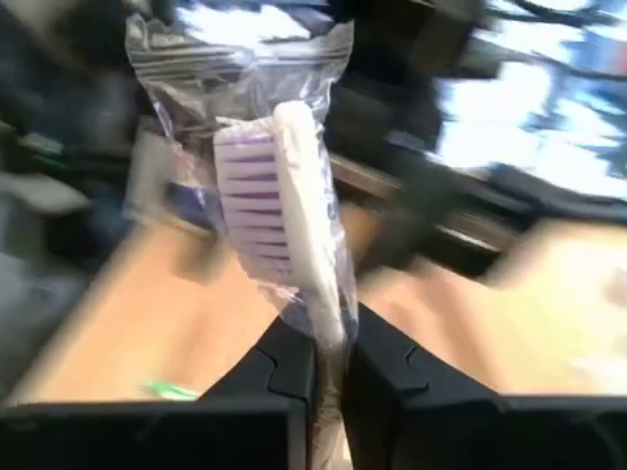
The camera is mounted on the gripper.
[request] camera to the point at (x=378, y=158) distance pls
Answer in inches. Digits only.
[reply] 7.4
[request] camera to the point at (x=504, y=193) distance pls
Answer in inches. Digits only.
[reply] 6.8
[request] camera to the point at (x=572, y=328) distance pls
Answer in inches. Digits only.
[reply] 17.9
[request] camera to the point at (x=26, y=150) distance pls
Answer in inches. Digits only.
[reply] 25.1
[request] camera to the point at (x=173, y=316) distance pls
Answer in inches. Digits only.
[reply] 16.5
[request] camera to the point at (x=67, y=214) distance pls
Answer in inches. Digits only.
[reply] 40.5
